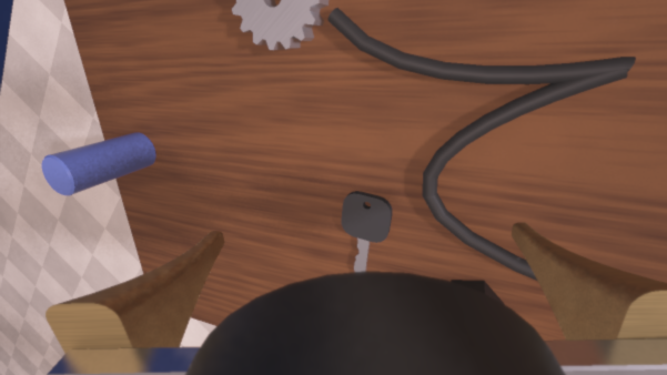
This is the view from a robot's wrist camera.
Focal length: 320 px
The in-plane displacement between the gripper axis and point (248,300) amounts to 7.4cm left and 10.1cm down.
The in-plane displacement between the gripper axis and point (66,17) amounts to 16.9cm left and 6.9cm up.
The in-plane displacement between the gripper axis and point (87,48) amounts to 15.9cm left and 5.3cm up.
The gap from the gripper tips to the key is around 4.9cm.
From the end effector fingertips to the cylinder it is 14.7cm.
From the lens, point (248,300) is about 20.8cm away.
